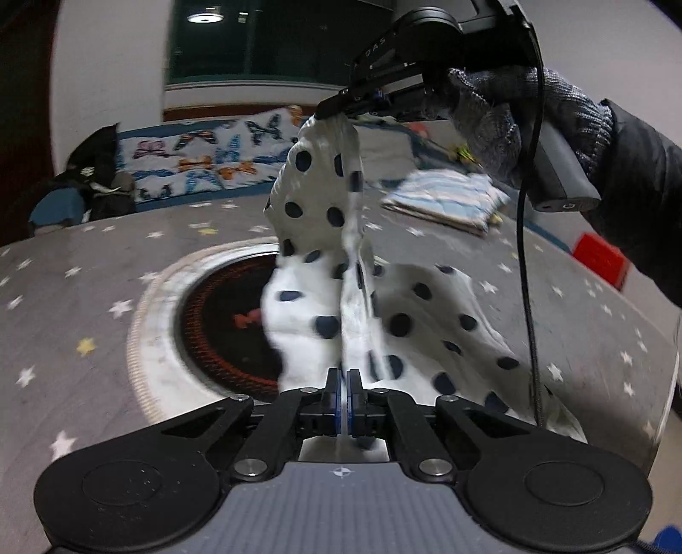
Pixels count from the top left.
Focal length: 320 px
Prompt: Is the separation between the grey star-patterned mat @ x=85, y=264 and the camera under 77 centimetres?
Response: Yep

Prompt: Tell me how far into the scene the folded blue striped blanket @ x=448, y=200 sits, measured from the camera. No need to be exact. Don't use digits.
Response: Fifty-two centimetres

Prompt: More than 60 centimetres between the camera and pixel x=258, y=252?
Response: Nope

Prompt: how far away is the red box @ x=601, y=256 from the folded blue striped blanket @ x=448, y=200
No need to be exact. Don't use digits.
Response: One hundred twelve centimetres

Prompt: What distance is the red box @ x=601, y=256 from the camera at? No need to be exact. Don't use digits.
Response: One hundred seven centimetres

